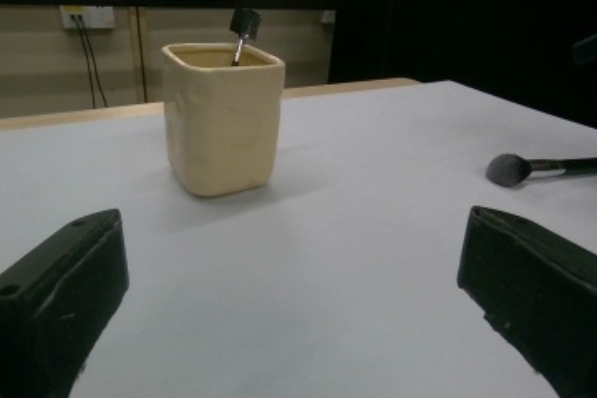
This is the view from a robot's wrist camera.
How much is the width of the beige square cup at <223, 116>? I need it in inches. 3.6 in
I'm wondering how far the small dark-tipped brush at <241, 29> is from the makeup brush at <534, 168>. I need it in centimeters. 32.6 cm
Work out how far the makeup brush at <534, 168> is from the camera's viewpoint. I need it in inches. 14.4 in
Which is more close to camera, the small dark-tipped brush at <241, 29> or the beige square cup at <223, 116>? the beige square cup
